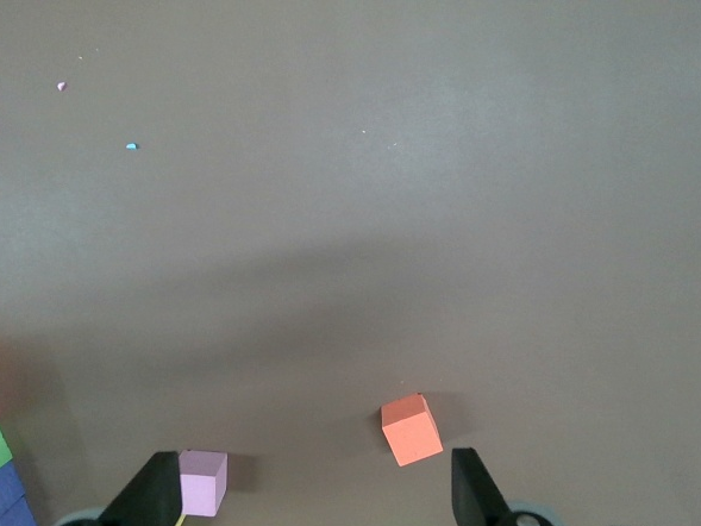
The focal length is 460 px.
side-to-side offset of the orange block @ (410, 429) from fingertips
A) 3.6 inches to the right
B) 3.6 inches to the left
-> A)
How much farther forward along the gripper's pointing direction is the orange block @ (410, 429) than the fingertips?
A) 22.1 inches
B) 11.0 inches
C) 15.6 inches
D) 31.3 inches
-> C)
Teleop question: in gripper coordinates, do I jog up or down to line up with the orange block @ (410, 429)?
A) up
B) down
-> B)
